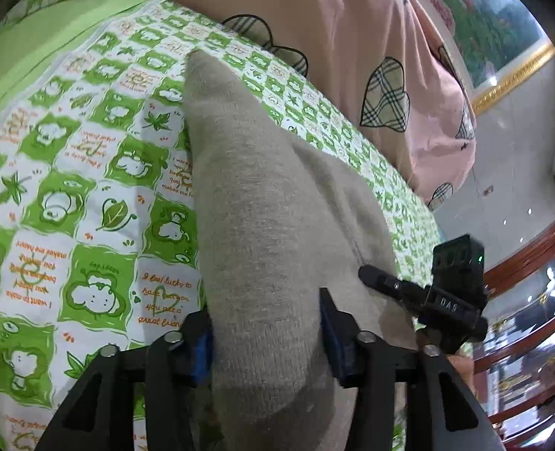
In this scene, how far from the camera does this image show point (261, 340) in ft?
0.271

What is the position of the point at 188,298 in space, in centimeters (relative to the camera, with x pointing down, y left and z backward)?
(4.4, 5.4, -12.7)

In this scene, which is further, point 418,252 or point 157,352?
point 418,252

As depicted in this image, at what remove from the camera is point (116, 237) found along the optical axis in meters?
0.110

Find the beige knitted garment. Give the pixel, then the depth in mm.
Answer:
[252,222], 105 mm

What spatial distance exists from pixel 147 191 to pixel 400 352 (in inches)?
6.62

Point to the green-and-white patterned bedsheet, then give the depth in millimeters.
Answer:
(88, 193), 106 millimeters

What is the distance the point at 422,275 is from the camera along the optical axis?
1.435ft

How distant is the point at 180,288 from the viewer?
0.126 m

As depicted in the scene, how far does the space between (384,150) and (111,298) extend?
2.206 feet

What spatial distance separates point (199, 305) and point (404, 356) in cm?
11.6

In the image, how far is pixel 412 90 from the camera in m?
0.433

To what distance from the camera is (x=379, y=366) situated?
0.196 ft

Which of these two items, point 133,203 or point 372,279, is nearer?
point 133,203

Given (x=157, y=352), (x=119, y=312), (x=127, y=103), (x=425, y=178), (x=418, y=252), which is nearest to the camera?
(x=157, y=352)

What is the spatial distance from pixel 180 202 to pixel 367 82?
19.15 inches

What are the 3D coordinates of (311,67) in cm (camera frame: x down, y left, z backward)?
(-32.2, -7.1, -38.6)

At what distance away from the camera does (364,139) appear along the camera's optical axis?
0.525m

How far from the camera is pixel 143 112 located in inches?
6.17
